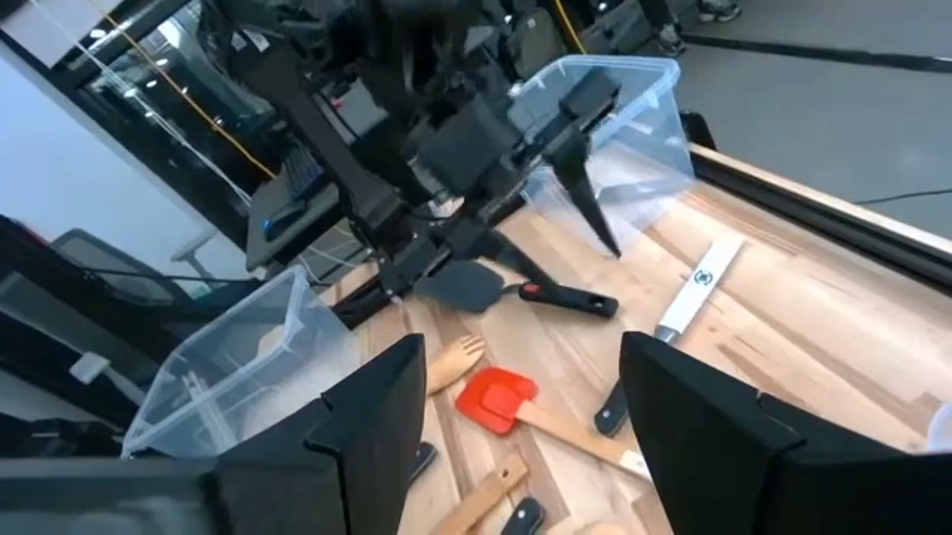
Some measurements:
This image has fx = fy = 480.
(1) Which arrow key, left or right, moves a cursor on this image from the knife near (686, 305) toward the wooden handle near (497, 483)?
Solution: left
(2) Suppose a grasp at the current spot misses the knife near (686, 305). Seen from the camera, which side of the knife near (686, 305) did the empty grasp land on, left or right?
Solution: left
